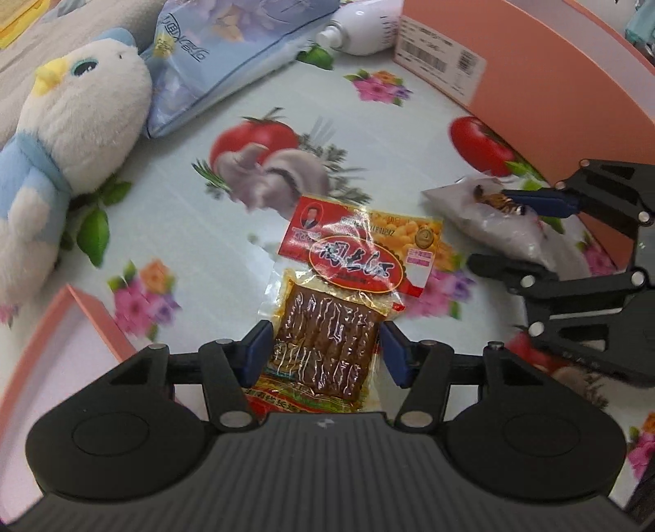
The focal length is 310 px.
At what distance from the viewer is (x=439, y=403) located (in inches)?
2.57

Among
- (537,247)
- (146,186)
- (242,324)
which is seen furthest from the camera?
(146,186)

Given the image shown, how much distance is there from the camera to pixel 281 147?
214 millimetres

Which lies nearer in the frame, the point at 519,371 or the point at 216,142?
the point at 519,371

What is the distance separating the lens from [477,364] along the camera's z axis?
0.295ft

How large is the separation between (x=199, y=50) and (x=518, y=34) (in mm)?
254

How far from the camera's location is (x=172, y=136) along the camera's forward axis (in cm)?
21.6

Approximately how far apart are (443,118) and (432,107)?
0.052ft

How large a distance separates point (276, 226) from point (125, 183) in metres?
0.14

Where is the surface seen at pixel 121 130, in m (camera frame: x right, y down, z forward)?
(-0.145, -0.089, 0.166)

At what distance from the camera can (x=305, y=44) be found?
25.0 cm

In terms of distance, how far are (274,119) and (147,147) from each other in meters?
0.11

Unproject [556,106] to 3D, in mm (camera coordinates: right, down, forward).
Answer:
(173, -113, 161)

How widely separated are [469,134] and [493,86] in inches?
1.98

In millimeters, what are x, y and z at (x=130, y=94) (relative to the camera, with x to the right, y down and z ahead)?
(-141, -116, 162)

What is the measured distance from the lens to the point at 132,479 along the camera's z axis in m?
0.04

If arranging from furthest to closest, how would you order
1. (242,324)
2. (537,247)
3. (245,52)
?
(245,52) → (242,324) → (537,247)

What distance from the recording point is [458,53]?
7.95 inches

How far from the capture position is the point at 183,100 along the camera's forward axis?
7.69 inches

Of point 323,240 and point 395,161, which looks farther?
point 395,161

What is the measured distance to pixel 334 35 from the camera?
0.746ft

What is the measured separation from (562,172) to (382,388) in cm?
22.3

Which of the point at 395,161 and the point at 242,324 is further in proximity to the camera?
the point at 395,161
